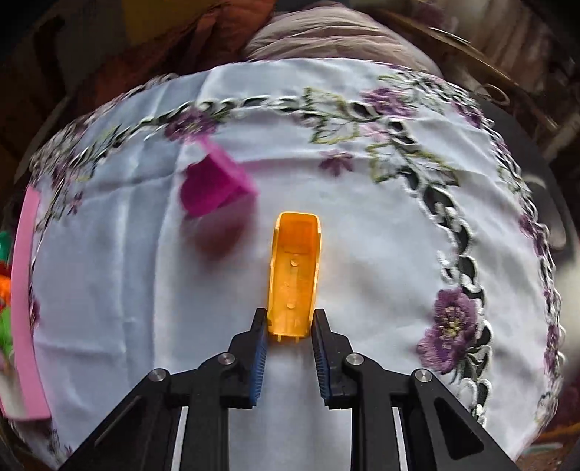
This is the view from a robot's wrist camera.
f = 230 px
<question>Depth reading at the spot at x=282, y=127 in inches? Leave out the unit.</question>
<answer>7.4</answer>
<question>Farther one, the spot at x=376, y=185 or the spot at x=349, y=438?</question>
<answer>spot at x=376, y=185</answer>
<question>Tell me the distance from the camera to the spot at x=470, y=332. (in inches) Leave out the unit.</question>
<answer>4.5</answer>
